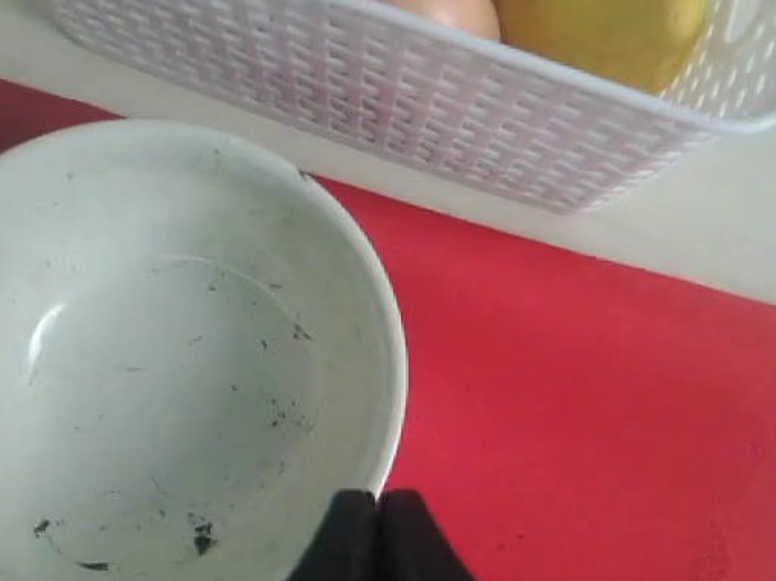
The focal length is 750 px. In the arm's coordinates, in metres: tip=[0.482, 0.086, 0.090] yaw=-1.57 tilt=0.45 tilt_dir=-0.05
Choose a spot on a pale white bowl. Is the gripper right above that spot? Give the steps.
Pale white bowl: at (148, 362)
Spot straight below the gripper: (363, 481)
Gap right in the picture ≈ -0.064 m
Gap up in the picture ≈ 0.035 m
Picture right, in the arm's axes = (cos(yaw), sin(yaw)) = (cos(-1.57), sin(-1.57)) = (0.001, -1.000)
Picture up, in the arm's axes = (-sin(yaw), cos(yaw)) = (1.000, 0.001)
Move = gap right · picture right + gap up · picture up = -0.064 · (0.001, -1.000) + 0.035 · (1.000, 0.001) = (0.035, 0.064) m
Target = tip + move = (0.482, 0.086) + (0.035, 0.064) = (0.517, 0.150) m
Distance to move = √(0.035² + 0.064²) = 0.073 m
Lined up (within 0.02 m)? 0.073 ≥ 0.02, so no
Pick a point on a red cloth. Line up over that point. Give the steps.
Red cloth: at (631, 446)
Spot straight below the gripper: (363, 481)
Gap right in the picture ≈ 0.081 m
Gap up in the picture ≈ 0.012 m
Picture right, in the arm's axes = (cos(yaw), sin(yaw)) = (cos(-1.57), sin(-1.57)) = (0.001, -1.000)
Picture up, in the arm's axes = (-sin(yaw), cos(yaw)) = (1.000, 0.001)
Move = gap right · picture right + gap up · picture up = 0.081 · (0.001, -1.000) + 0.012 · (1.000, 0.001) = (0.012, -0.081) m
Target = tip + move = (0.482, 0.086) + (0.012, -0.081) = (0.494, 0.005) m
Distance to move = √(0.012² + (-0.081)²) = 0.082 m
Lined up already (within 0.02 m)? 0.082 ≥ 0.02, so no
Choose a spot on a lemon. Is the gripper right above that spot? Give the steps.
Lemon: at (628, 41)
Spot straight below the gripper: (363, 481)
Gap right in the picture ≈ 0.068 m
Gap up in the picture ≈ 0.120 m
Picture right, in the arm's axes = (cos(yaw), sin(yaw)) = (cos(-1.57), sin(-1.57)) = (0.001, -1.000)
Picture up, in the arm's axes = (-sin(yaw), cos(yaw)) = (1.000, 0.001)
Move = gap right · picture right + gap up · picture up = 0.068 · (0.001, -1.000) + 0.120 · (1.000, 0.001) = (0.120, -0.068) m
Target = tip + move = (0.482, 0.086) + (0.120, -0.068) = (0.602, 0.018) m
Distance to move = √(0.120² + (-0.068)²) = 0.138 m
Lined up (within 0.02 m)? 0.138 ≥ 0.02, so no
